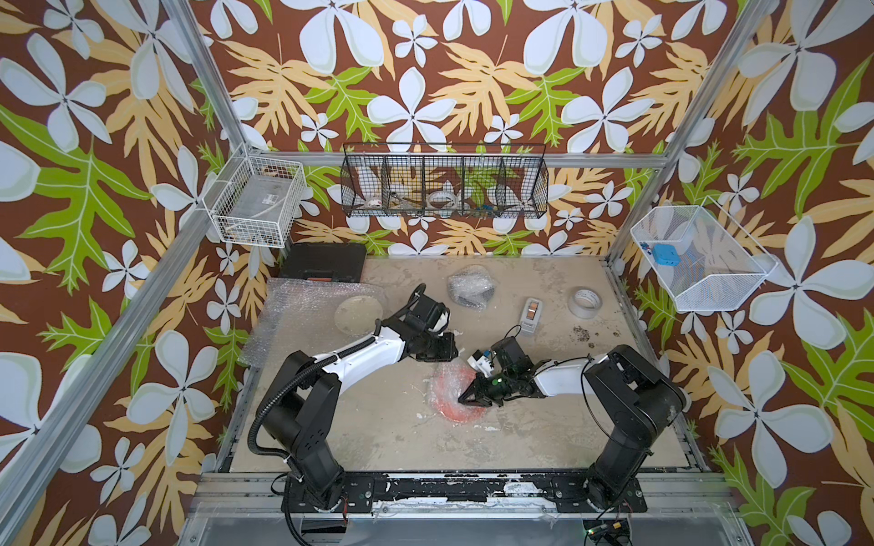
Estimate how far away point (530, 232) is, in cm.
118.7
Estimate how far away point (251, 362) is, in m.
0.950
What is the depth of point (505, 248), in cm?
124.3
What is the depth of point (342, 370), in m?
0.500
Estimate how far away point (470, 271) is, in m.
1.141
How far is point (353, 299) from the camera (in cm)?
108.7
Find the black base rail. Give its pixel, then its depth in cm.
(432, 492), 76.5 cm
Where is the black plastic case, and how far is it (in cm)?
(333, 261), 121.0 cm
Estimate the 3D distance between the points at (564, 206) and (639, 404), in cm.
76.8
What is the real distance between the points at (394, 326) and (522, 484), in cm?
48.6
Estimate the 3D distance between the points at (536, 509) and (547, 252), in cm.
84.1
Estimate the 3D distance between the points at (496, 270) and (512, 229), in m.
0.154
